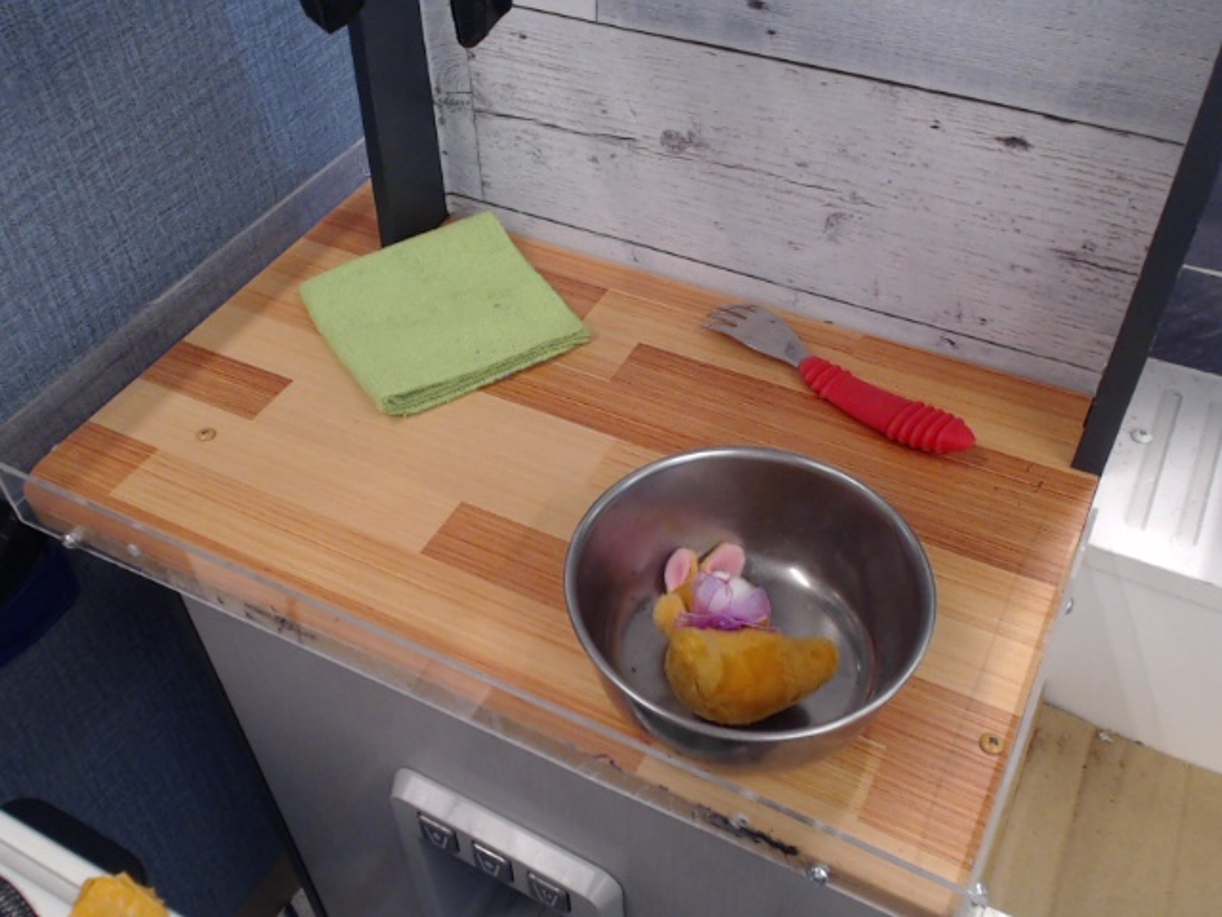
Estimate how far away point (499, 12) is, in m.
0.405
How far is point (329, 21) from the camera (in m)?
0.410
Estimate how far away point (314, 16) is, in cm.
40.8
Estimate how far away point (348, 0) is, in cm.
41.9
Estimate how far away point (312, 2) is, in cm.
40.3
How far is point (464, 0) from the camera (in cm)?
38.1
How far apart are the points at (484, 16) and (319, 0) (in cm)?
6.3
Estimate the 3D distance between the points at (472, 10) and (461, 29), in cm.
1.0
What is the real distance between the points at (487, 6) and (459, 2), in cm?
1.8
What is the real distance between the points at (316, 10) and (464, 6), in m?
0.060
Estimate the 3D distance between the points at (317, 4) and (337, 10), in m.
0.011
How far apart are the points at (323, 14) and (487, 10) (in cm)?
5.9
